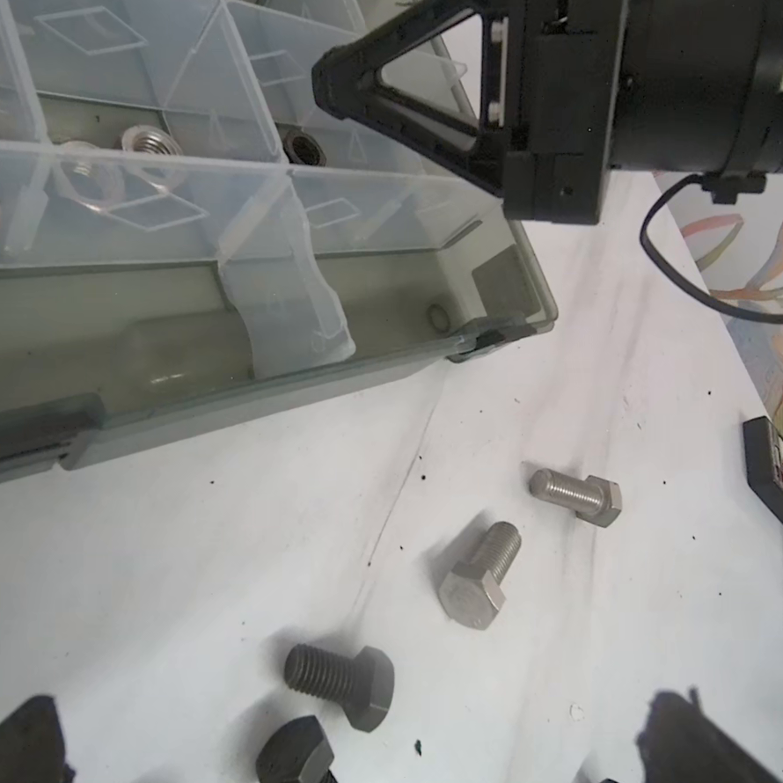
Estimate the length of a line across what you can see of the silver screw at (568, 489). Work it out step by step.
Actual span ≈ 5.2 cm
Edge pixels: (531, 476), (620, 509)
Span in the image = √((620 − 531)² + (509 − 476)²) = 95 px
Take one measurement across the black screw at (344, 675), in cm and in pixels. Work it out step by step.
Actual span ≈ 3.6 cm
Edge pixels: (297, 645), (390, 704)
Span in the image = √((390 − 297)² + (704 − 645)²) = 110 px
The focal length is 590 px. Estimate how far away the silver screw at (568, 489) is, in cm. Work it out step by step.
Distance = focal length × actual span / span in the image = 590 × 5.2 / 95 = 32.3 cm
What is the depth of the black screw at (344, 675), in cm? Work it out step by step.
Distance = focal length × actual span / span in the image = 590 × 3.6 / 110 = 19.3 cm
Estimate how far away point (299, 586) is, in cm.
21.3
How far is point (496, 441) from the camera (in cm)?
30.9
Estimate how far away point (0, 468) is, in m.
0.127
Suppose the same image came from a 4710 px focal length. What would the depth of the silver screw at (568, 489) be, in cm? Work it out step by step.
Distance = focal length × actual span / span in the image = 4710 × 5.2 / 95 = 257.8 cm
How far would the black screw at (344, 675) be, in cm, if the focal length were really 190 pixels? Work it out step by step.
Distance = focal length × actual span / span in the image = 190 × 3.6 / 110 = 6.2 cm
